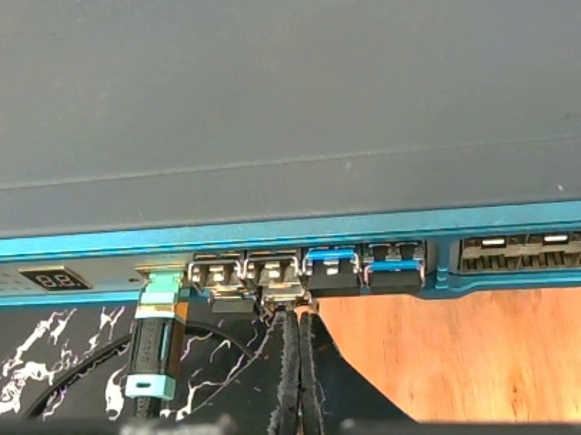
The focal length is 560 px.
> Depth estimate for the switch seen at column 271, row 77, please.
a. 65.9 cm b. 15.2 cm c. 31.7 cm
b. 15.2 cm
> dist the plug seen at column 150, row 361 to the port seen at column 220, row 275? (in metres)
0.030 m
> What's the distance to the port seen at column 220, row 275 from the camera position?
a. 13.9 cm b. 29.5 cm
a. 13.9 cm
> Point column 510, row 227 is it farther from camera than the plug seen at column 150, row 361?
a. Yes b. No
b. No
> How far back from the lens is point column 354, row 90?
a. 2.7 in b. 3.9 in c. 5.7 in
c. 5.7 in
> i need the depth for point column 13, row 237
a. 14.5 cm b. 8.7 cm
a. 14.5 cm
